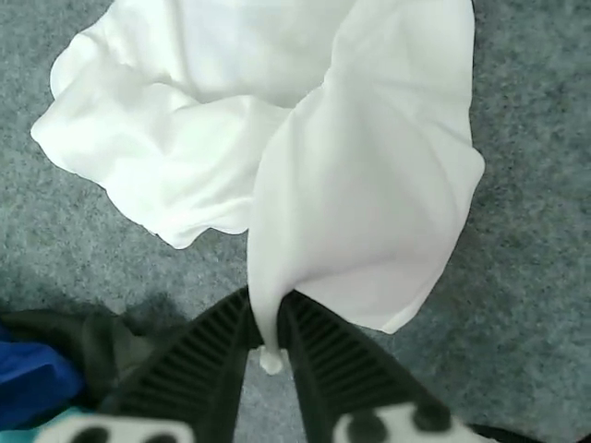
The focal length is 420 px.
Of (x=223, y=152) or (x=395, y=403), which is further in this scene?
(x=223, y=152)

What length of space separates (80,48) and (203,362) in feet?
0.668

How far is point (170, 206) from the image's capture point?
0.216 meters

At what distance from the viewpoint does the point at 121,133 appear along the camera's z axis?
20.5 centimetres

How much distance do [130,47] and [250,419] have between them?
22.1 centimetres

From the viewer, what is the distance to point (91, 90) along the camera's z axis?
21.1cm

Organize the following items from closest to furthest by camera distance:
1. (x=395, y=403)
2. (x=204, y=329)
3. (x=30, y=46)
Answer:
(x=395, y=403) < (x=204, y=329) < (x=30, y=46)

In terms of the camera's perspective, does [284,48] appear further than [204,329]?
Yes

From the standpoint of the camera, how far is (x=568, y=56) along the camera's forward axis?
20.4cm

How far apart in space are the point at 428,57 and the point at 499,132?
57 mm

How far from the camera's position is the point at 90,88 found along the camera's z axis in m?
0.212

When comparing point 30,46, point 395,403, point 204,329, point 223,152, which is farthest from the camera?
point 30,46

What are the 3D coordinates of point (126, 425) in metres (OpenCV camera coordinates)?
(-0.029, 0.035, 0.072)

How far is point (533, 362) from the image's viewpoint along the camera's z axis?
0.220m

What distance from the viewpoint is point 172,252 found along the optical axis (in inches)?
9.68

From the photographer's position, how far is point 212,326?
0.107m

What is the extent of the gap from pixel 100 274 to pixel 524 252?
0.240 m

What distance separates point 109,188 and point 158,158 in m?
0.041

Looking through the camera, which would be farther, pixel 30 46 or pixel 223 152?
pixel 30 46

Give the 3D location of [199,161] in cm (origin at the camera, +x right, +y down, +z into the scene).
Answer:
(-4.7, -3.0, 20.8)

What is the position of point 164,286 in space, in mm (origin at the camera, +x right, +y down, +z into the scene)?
(-77, 38, 249)

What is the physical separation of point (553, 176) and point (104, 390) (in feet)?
0.864

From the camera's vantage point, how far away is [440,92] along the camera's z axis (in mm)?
189
